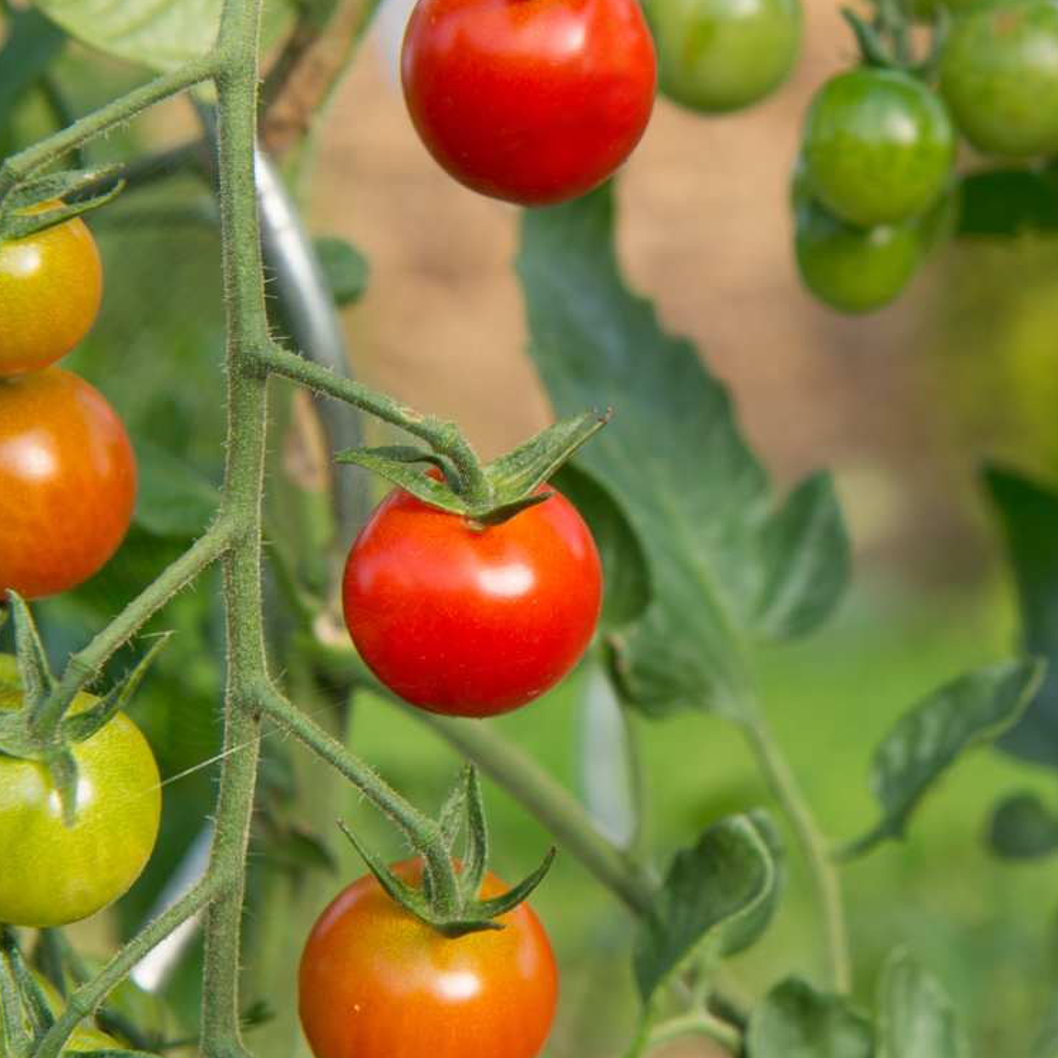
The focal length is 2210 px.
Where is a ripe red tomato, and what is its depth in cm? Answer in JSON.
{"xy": [423, 1001], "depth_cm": 25.1}
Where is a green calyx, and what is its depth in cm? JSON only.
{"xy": [34, 714], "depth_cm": 22.9}
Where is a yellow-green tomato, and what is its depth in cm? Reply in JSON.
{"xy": [30, 828], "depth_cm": 23.1}
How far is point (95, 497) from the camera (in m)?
0.256
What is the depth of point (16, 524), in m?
0.250
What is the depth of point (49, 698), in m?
0.228
